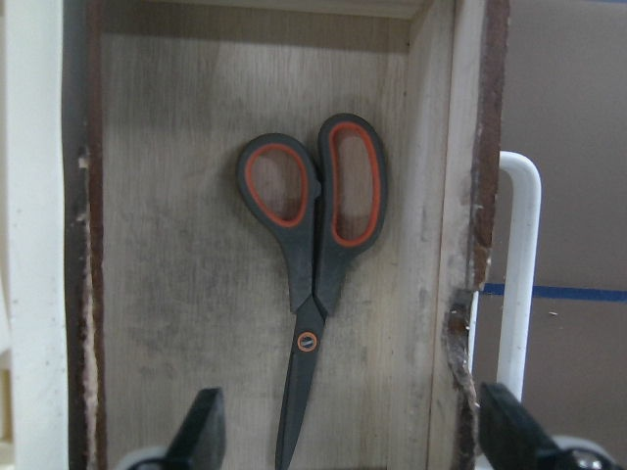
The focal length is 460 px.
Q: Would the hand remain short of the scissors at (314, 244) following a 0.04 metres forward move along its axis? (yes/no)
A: yes
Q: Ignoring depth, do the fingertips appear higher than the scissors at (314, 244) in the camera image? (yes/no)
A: No.
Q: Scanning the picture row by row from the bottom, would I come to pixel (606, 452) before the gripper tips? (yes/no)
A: Yes.
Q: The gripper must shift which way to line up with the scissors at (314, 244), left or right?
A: Relative to my fingers, the scissors at (314, 244) is on my left.
